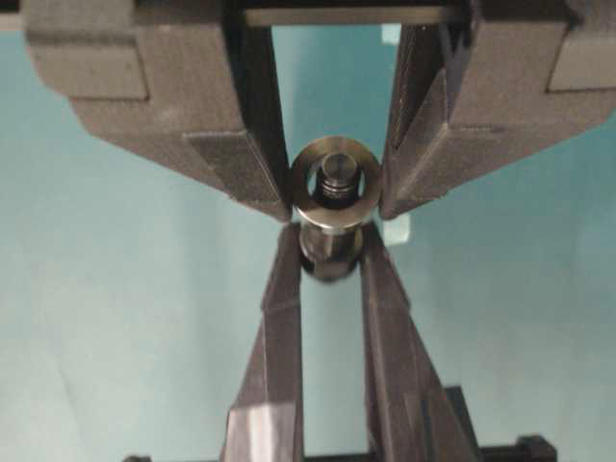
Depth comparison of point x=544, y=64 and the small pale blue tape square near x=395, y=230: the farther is the small pale blue tape square near x=395, y=230.
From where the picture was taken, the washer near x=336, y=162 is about one hundred forty-seven millimetres away.
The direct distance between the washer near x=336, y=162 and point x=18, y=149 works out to one hundred sixty-nine millimetres.
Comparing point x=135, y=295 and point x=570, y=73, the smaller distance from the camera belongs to point x=570, y=73.
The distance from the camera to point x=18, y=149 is two hundred fifty-four millimetres.
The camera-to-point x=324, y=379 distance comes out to two hundred ninety-nine millimetres.
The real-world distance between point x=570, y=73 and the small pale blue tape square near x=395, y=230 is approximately one hundred ninety millimetres.
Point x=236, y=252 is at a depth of two hundred seventy millimetres.
